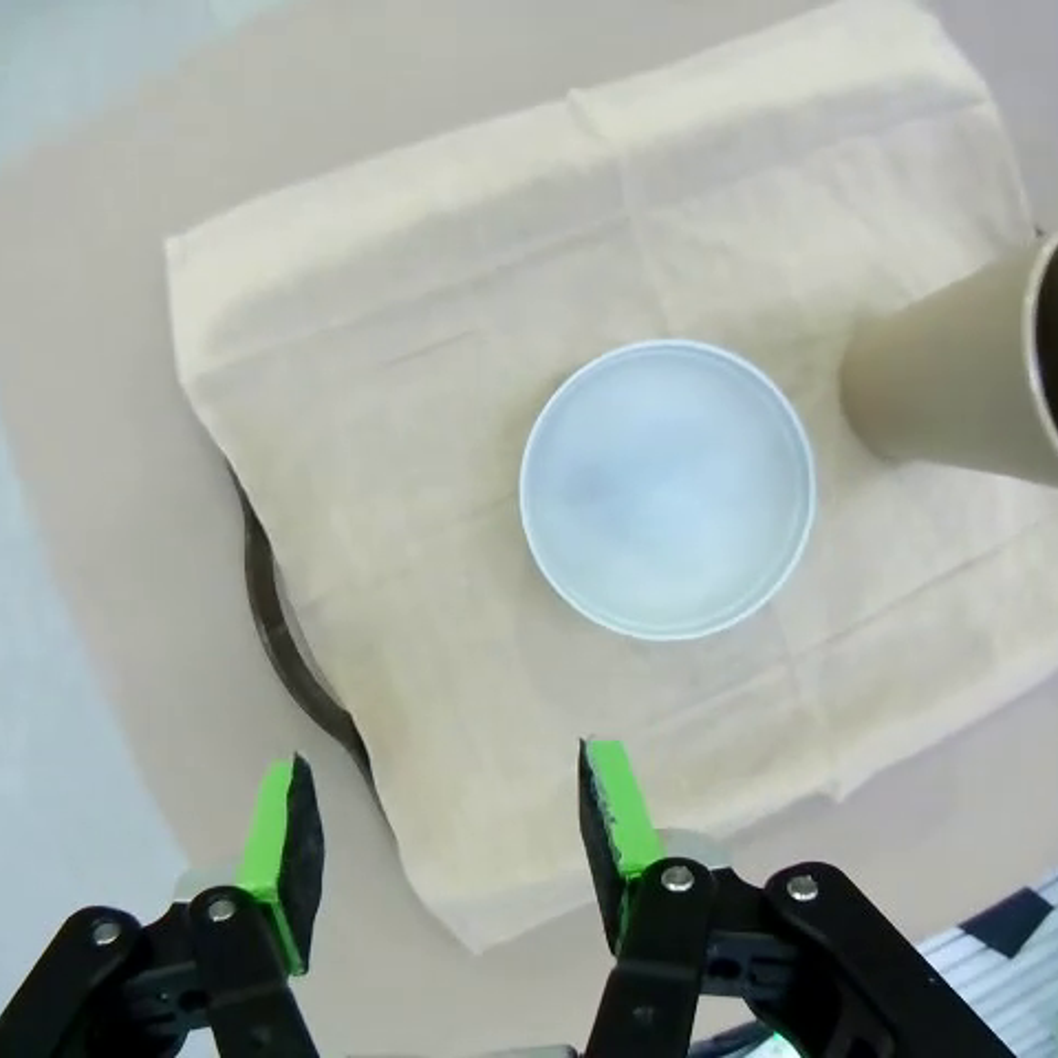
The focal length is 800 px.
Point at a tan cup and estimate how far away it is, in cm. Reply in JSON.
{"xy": [1052, 369], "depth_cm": 26.3}
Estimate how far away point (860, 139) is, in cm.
32.0
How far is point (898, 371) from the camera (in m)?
0.271
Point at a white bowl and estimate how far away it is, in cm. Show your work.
Position in the image: (666, 494)
Opposite edges: (667, 340), (667, 638)
Size in pixels = 638 - 340 = 298 px
Actual size ~ 12.0 cm
Distance = focal length * actual size / size in pixels = 800 * 12.0 / 298 = 32.2 cm
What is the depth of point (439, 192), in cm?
33.1
